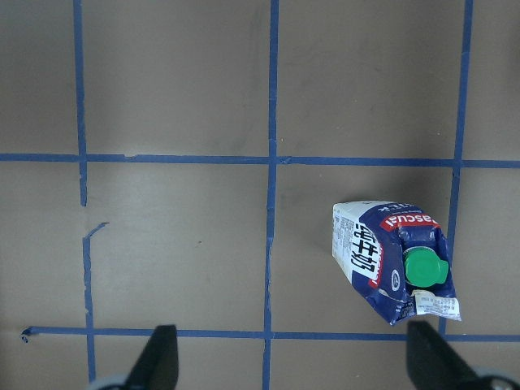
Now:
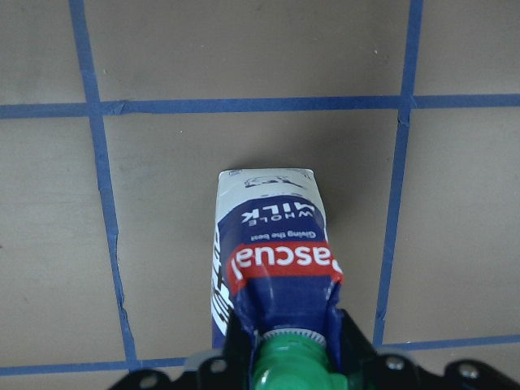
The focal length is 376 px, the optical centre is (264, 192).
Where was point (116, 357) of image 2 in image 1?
[257, 328]
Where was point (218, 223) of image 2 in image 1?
[359, 218]
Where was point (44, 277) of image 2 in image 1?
[222, 264]
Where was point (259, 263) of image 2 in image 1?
[400, 221]
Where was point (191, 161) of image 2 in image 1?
[324, 193]
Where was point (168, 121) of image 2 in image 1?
[313, 169]
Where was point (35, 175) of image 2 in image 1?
[231, 198]
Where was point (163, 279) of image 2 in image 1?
[297, 271]
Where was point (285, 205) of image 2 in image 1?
[402, 206]
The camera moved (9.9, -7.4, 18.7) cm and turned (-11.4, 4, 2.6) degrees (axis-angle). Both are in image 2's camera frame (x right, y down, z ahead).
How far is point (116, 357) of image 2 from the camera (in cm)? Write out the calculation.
Match in image 1: (257, 328)
Lens distortion: small
Corrected for the turn = (257, 328) rotated by (11.4, -4, -2.6) degrees = (236, 249)
Disparity in x = 236 − 116 = 120 px
Pixels from centre = 236 − 264 = -28 px
Depth = (focal length × move right − pixels from centre × move ahead) / disparity = (376 × 9.9 − (-28) × 18.7) / 120 = (3722.4 − (-523.6)) / 120 = 4246 / 120 = 35.4 cm
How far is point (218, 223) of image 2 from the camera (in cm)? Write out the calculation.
Match in image 1: (359, 218)
Lens distortion: small
Corrected for the turn = (359, 218) rotated by (11.4, -4, -2.6) degrees = (331, 139)
Disparity in x = 331 − 218 = 113 px
Pixels from centre = 331 − 264 = 67 px
Depth = (focal length × move right − pixels from centre × move ahead) / disparity = (376 × 9.9 − 67 × 18.7) / 113 = (3722.4 − 1252.9) / 113 = 2469.5 / 113 = 21.9 cm
